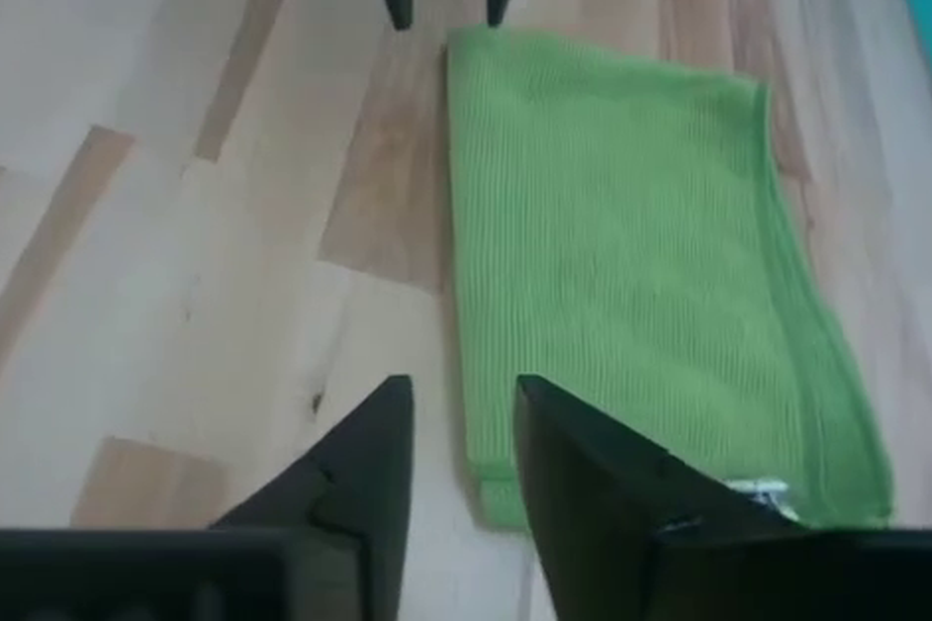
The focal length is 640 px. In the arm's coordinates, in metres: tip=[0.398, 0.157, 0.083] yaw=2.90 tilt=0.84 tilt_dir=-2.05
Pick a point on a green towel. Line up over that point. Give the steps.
Green towel: pixel (638, 267)
Going straight down, the gripper lands at: (352, 484)
Error right in the image ≈ 0.111 m
Error up in the image ≈ 0.087 m
Image right, in the arm's axes = (cos(yaw), sin(yaw)) = (cos(2.90), sin(2.90)) = (-0.971, 0.239)
Image up, in the arm's axes = (-sin(yaw), cos(yaw)) = (-0.239, -0.971)
Move = error right × image right + error up × image up = 0.111 × (-0.971, 0.239) + 0.087 × (-0.239, -0.971) = (-0.129, -0.058) m
Target = tip + move = (0.398, 0.157) + (-0.129, -0.058) = (0.269, 0.099) m
Length of the move = √((-0.129)² + (-0.058)²) = 0.141 m
Lined up already (within 0.02 m)? 0.141 ≥ 0.02, so no
